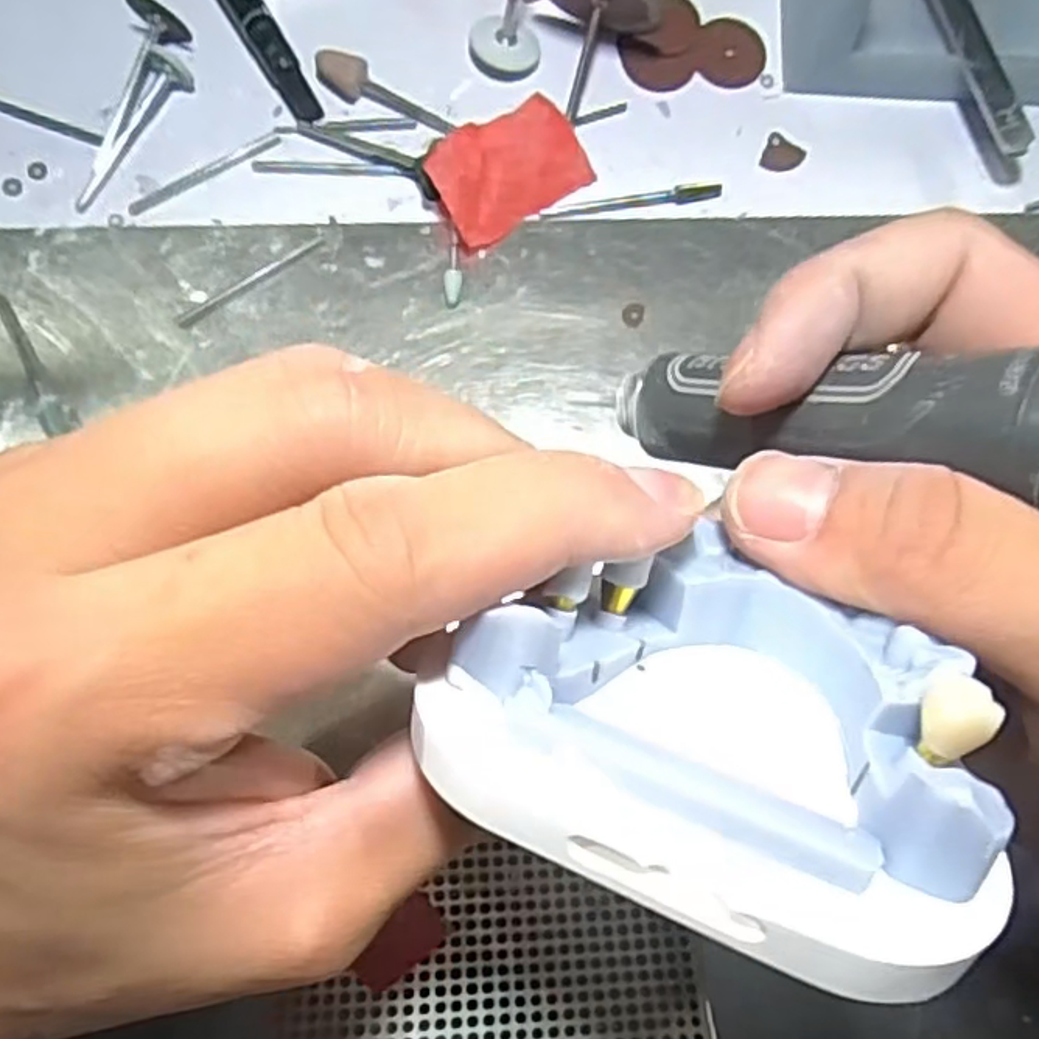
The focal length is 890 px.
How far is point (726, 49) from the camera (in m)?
0.249
